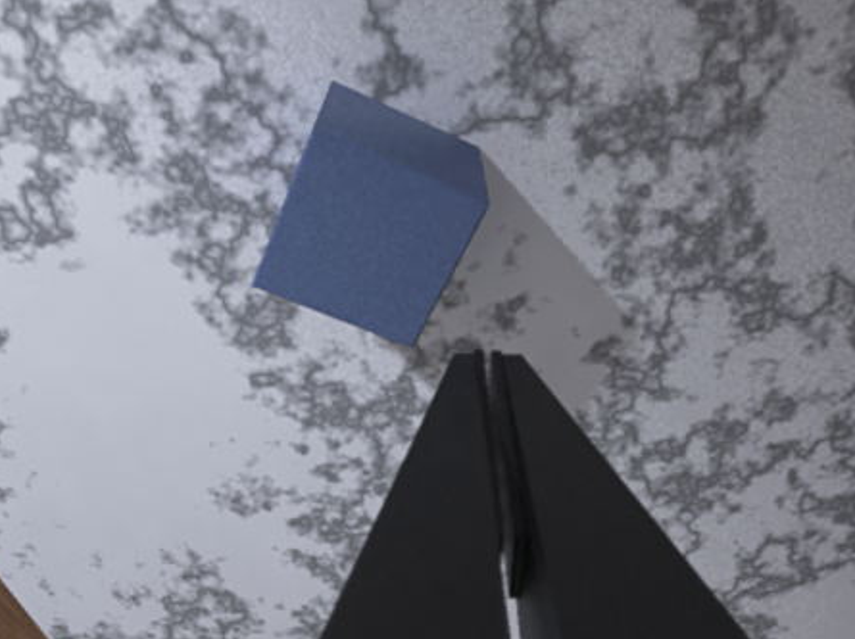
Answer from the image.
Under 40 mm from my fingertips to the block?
nope
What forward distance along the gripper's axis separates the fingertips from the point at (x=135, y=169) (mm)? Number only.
124
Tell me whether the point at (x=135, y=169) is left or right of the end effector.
left
